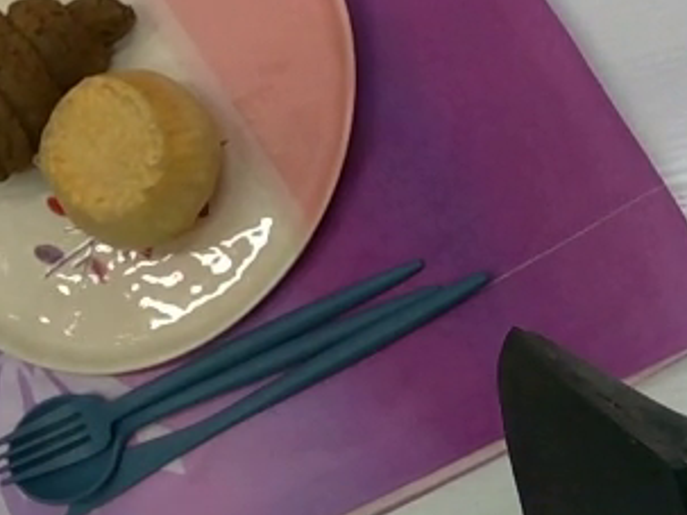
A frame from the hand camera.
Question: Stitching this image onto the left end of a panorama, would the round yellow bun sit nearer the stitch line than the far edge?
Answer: no

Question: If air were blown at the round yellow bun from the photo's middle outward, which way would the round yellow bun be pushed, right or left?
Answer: left

